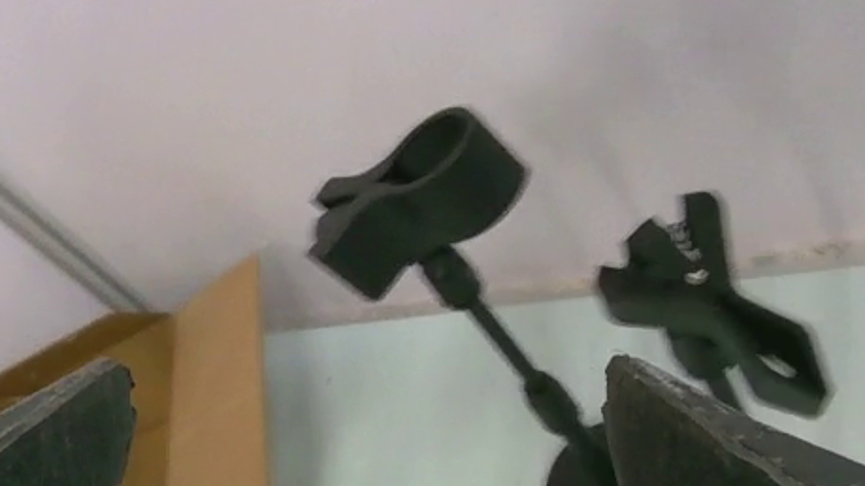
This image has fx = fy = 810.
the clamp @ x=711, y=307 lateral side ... right
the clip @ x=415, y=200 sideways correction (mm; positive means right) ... 19
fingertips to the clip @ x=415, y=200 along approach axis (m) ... 0.161
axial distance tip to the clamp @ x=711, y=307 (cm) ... 7.3
